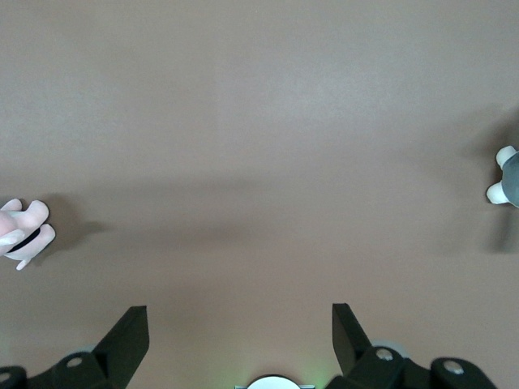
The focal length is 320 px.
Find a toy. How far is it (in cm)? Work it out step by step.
Pixel: (503, 192)
Edge pixels: (502, 148), (502, 203)
Size in pixels = 203 − 148 = 55 px
Actual size ≈ 10.2 cm
Distance from the camera = focal length × actual size / size in pixels = 320 × 10.2 / 55 = 59.3 cm
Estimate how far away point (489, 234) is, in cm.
62.6
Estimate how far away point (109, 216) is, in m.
0.65
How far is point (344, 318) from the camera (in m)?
0.13
